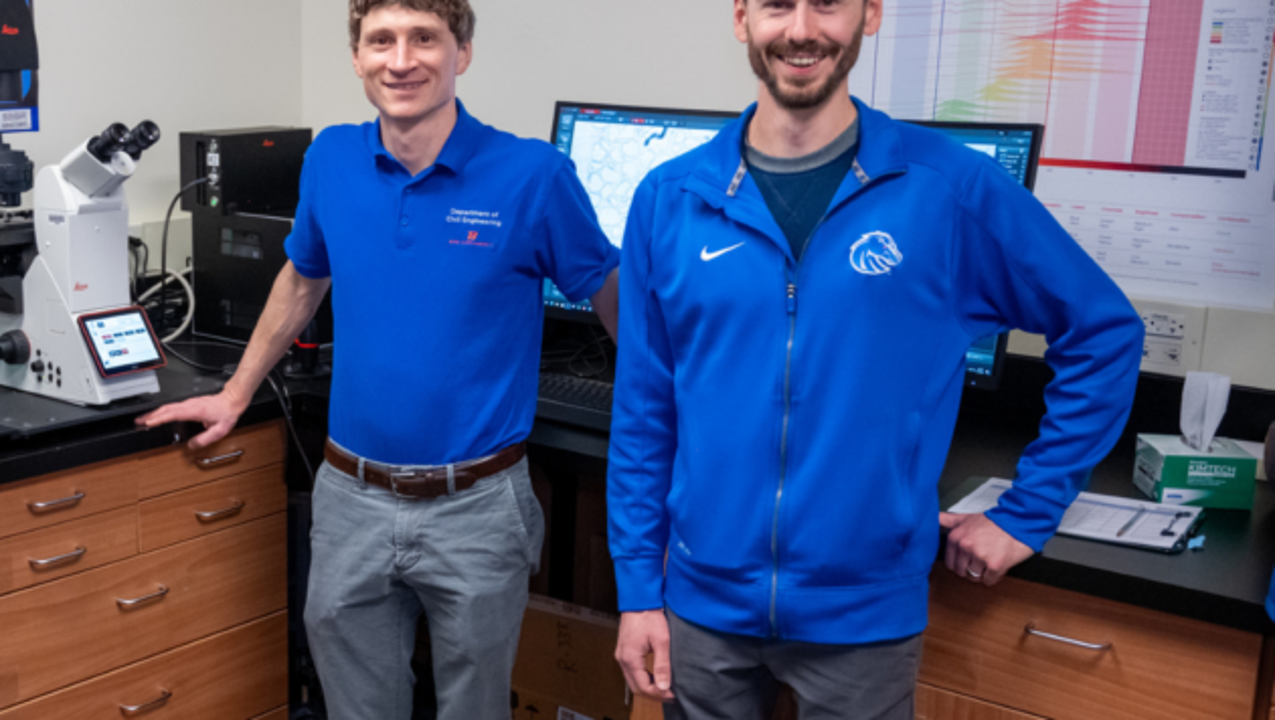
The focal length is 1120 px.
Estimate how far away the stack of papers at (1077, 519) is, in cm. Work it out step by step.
Edge pixels: (961, 498), (1191, 532)
True size ~ 31.4 cm
Size in pixels = sqrt((1191 - 961)**2 + (532 - 498)**2) = 232 px
Distance = focal length * true size / size in pixels = 1120 * 31.4 / 232 = 151.6 cm
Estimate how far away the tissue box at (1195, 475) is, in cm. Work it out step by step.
Edge pixels: (1133, 468), (1256, 475)
True size ~ 17.5 cm
Size in pixels = sqrt((1256 - 1133)**2 + (475 - 468)**2) = 123 px
Distance = focal length * true size / size in pixels = 1120 * 17.5 / 123 = 159.3 cm
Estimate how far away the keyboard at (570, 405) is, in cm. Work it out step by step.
Edge pixels: (538, 395), (611, 407)
True size ~ 12.9 cm
Size in pixels = sqrt((611 - 538)**2 + (407 - 395)**2) = 74 px
Distance = focal length * true size / size in pixels = 1120 * 12.9 / 74 = 195.2 cm
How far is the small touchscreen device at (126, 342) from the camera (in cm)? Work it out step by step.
Edge pixels: (88, 349), (156, 336)
True size ~ 11.7 cm
Size in pixels = sqrt((156 - 88)**2 + (349 - 336)**2) = 69 px
Distance = focal length * true size / size in pixels = 1120 * 11.7 / 69 = 189.9 cm
